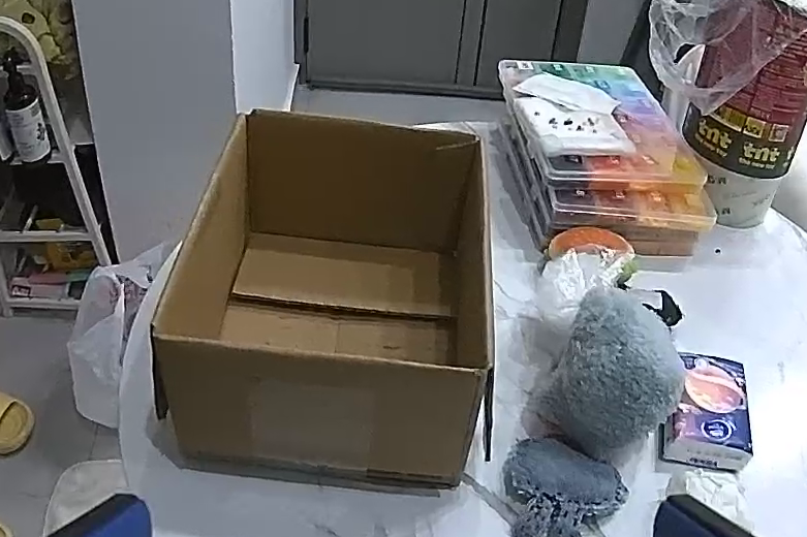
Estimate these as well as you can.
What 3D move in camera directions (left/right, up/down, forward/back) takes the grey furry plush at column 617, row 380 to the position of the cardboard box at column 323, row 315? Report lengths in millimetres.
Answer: 159 mm left, then 34 mm up, then 104 mm forward
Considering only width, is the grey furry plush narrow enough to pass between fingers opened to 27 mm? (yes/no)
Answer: no
